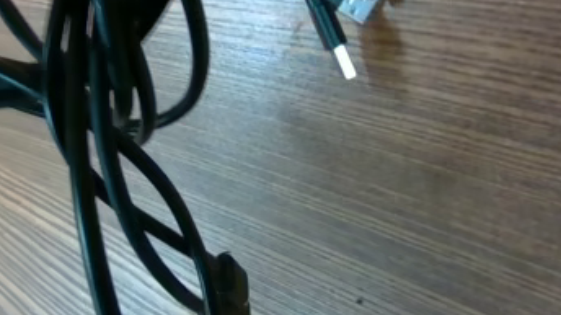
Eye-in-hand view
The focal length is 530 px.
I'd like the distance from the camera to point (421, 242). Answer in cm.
Looks like 22.0 centimetres.
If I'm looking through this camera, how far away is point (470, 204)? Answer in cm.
It's roughly 21.0 centimetres from the lens.
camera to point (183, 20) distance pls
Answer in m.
Close to 0.267 metres.
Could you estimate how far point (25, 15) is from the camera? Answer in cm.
Maybe 33.1 centimetres.
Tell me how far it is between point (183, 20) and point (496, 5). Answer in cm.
Roughly 14.0 centimetres in a straight line.
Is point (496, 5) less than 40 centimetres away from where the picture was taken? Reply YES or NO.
YES
